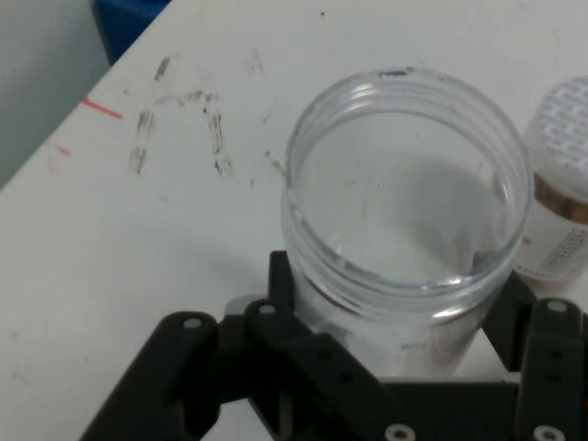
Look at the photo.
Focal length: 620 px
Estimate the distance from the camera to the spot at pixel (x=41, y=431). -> About 31.8 cm.
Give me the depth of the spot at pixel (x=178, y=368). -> About 12.3 cm.
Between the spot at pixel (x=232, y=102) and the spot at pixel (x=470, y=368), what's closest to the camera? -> The spot at pixel (x=470, y=368).
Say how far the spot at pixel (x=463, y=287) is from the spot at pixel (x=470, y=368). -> About 19.9 cm.
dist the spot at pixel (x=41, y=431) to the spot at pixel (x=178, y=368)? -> About 23.4 cm.
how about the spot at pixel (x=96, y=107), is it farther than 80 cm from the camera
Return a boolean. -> False
